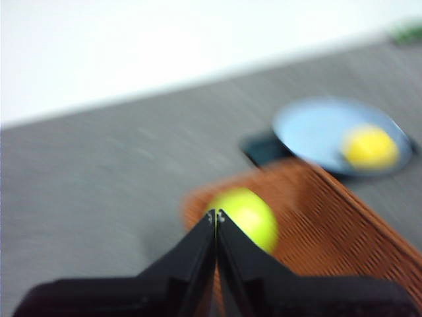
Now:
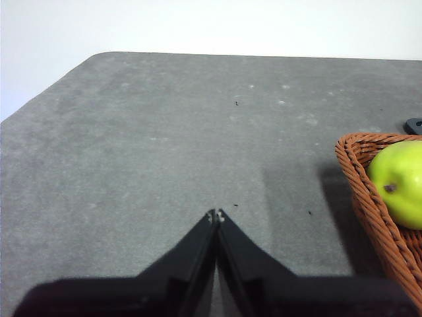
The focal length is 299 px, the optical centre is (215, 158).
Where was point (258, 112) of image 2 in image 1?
[129, 174]
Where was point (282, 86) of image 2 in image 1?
[147, 136]
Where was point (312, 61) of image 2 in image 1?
[171, 98]
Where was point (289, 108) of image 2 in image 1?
[156, 160]
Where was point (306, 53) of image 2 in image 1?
[164, 91]
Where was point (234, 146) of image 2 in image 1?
[111, 222]
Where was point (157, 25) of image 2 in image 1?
[7, 103]
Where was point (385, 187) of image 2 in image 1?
hidden
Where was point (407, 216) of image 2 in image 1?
hidden
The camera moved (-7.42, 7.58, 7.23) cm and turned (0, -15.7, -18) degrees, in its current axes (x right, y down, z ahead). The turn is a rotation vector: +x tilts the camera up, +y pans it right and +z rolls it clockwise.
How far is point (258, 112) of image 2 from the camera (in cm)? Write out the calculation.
Match in image 1: (129, 174)
Lens distortion: small
With the camera's turn undone = (129, 174) rotated by (0, 15.7, 18) degrees = (211, 160)
Disparity in y = 160 - 112 = 48 px
Pixels from centre = 160 - 158 = 2 px
Depth = (focal length * move down - pixels from centre * move ahead) / disparity = (299 * 7.58 - 2 * 7.23) / 48 = (2266.42 - 14.46) / 48 = 2251.96 / 48 = 46.9 cm
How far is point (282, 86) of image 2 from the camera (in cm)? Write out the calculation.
Match in image 1: (147, 136)
Lens distortion: small
With the camera's turn undone = (147, 136) rotated by (0, 15.7, 18) degrees = (239, 130)
Disparity in y = 130 - 86 = 44 px
Pixels from centre = 130 - 158 = -28 px
Depth = (focal length * move down - pixels from centre * move ahead) / disparity = (299 * 7.58 - (-28) * 7.23) / 44 = (2266.42 - (-202.44)) / 44 = 2468.86 / 44 = 56.1 cm
